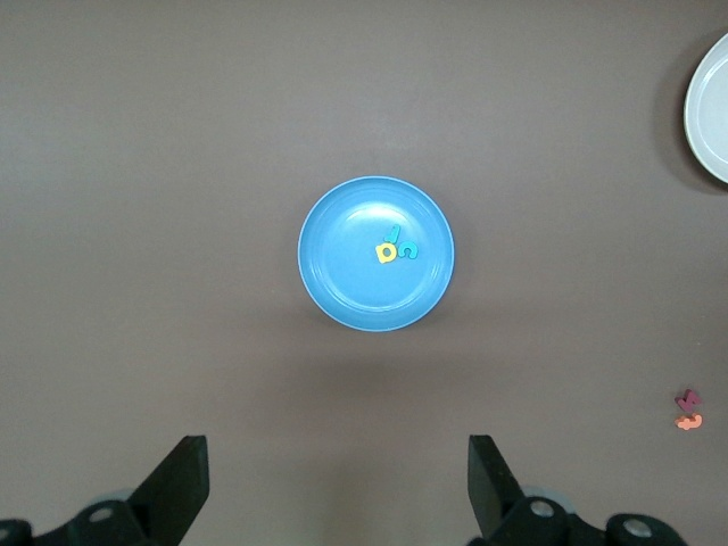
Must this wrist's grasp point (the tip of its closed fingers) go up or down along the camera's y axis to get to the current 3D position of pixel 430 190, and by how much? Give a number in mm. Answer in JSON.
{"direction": "up", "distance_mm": 174}

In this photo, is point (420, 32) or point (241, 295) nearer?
point (420, 32)

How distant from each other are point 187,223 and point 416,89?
0.344m

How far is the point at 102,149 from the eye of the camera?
57.7cm

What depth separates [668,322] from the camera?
57.2 cm

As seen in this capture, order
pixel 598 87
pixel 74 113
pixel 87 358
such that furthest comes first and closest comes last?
1. pixel 87 358
2. pixel 74 113
3. pixel 598 87

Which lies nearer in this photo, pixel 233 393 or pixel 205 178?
pixel 205 178

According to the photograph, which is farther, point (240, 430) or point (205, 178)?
point (240, 430)

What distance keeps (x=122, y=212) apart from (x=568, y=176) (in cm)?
58.4

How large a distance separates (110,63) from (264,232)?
0.954ft

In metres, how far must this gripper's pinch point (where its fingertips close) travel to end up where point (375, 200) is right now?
0.429

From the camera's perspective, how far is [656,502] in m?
0.605

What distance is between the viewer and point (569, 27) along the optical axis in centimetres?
52.7

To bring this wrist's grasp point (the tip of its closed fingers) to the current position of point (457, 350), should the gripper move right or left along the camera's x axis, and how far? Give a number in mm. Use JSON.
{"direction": "right", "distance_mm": 131}

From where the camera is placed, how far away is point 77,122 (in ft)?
1.882

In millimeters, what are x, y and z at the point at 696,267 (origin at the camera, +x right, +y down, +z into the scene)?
(422, -13, 560)

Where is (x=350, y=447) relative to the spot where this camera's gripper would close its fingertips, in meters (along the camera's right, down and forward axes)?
(-0.013, 0.175, 0.451)

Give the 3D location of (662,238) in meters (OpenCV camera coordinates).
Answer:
(0.376, -0.051, 0.557)

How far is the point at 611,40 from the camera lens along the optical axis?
52.7cm

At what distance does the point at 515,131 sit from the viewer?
0.548 m

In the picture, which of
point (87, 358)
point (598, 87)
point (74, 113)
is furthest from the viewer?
point (87, 358)

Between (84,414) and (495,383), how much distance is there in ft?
1.914

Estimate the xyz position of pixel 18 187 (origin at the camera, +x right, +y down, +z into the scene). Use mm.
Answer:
(-471, -123, 590)

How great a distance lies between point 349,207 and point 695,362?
0.499 meters

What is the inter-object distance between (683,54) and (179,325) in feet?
2.378

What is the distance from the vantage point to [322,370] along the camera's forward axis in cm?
60.2

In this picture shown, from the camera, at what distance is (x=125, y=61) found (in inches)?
22.02
